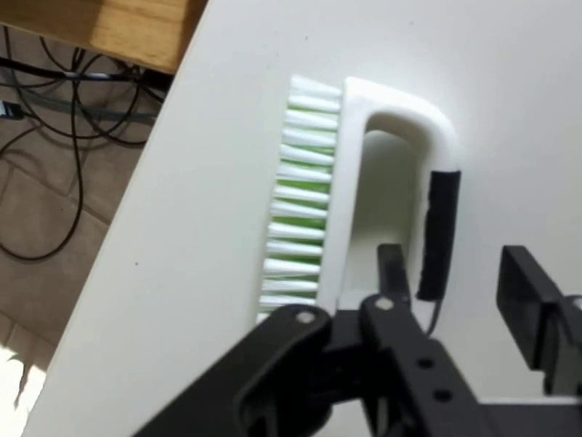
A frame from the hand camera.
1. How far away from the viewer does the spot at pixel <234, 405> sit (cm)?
roughly 9 centimetres
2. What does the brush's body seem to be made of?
It seems to be made of plastic.
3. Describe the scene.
A black gripper reaches over a white surface toward a white scrub brush with white and green bristles and a black section on its handle. To the left, tangled black cables lie on a tiled floor. Part of a wooden surface shows at the top left.
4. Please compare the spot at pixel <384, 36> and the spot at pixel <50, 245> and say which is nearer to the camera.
the spot at pixel <384, 36>
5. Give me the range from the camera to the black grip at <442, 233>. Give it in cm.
roughly 19 centimetres
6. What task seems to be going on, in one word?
Grasping
